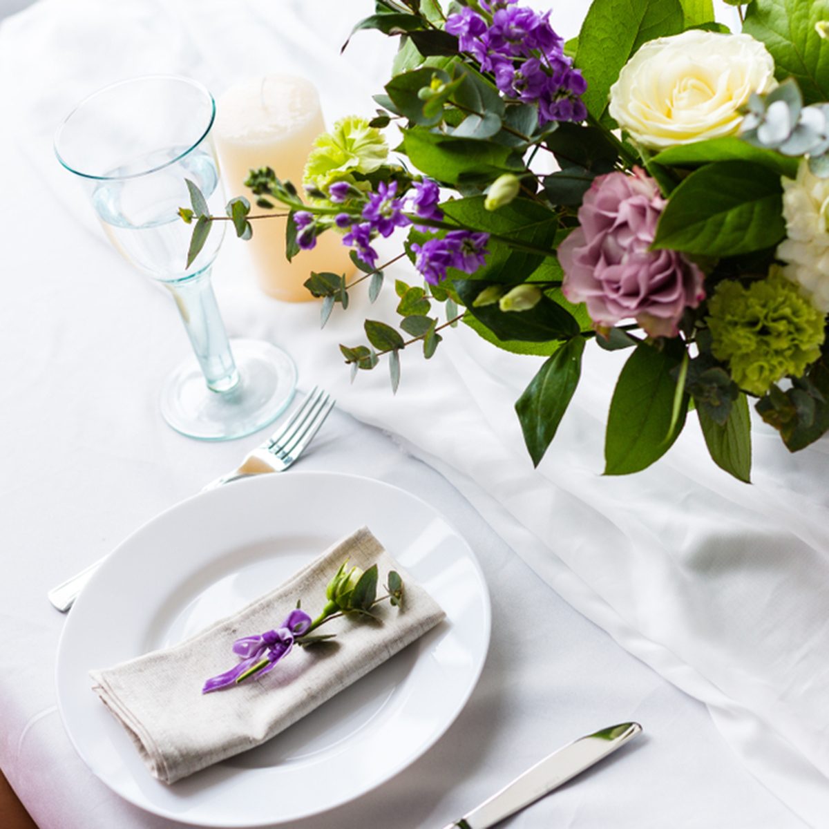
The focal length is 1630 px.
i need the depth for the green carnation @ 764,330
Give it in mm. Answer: 750 millimeters
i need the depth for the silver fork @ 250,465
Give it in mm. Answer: 1027 millimeters
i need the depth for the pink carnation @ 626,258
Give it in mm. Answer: 723 millimeters
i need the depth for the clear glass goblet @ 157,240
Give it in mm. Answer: 994 millimeters
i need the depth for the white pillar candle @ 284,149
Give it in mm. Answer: 1091 millimeters
